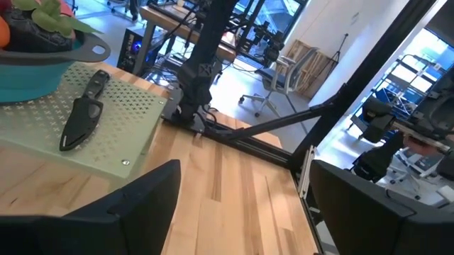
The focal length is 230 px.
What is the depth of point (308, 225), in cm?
54.3
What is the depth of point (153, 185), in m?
0.08
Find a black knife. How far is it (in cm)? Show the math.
Pixel: (87, 106)
Opposite edges: (73, 107), (99, 117)
Span in the image = √((99 - 73)² + (117 - 107)²) = 28 px
Actual span ≈ 3.3 cm
Depth = focal length × actual span / span in the image = 230 × 3.3 / 28 = 27.1 cm
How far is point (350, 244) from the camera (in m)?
0.08
